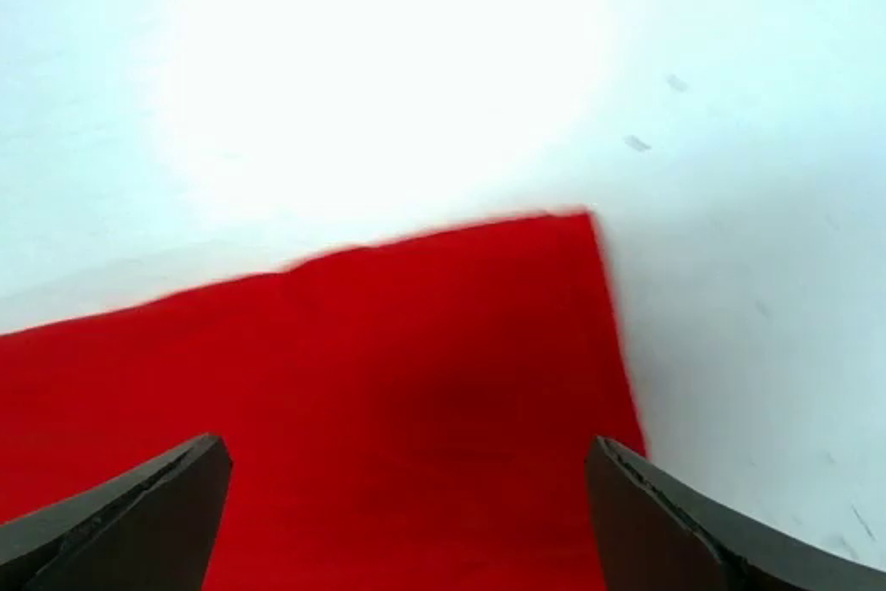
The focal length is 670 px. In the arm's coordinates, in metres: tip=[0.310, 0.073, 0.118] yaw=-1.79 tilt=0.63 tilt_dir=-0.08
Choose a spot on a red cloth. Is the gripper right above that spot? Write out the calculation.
Red cloth: pixel (408, 393)
Going straight down, the gripper lands at: (445, 347)
Offset right in the picture ≈ -0.013 m
Offset up in the picture ≈ -0.018 m
Picture right, in the arm's axes = (cos(yaw), sin(yaw)) = (cos(-1.79), sin(-1.79)) = (-0.217, -0.976)
Picture up, in the arm's axes = (-sin(yaw), cos(yaw)) = (0.976, -0.217)
Move = offset right × picture right + offset up × picture up = -0.013 × (-0.217, -0.976) + (-0.018) × (0.976, -0.217) = (-0.015, 0.017) m
Target = tip + move = (0.310, 0.073) + (-0.015, 0.017) = (0.295, 0.090) m
Distance to move = √((-0.015)² + 0.017²) = 0.023 m
Lined up (within 0.02 m)? 0.023 ≥ 0.02, so no
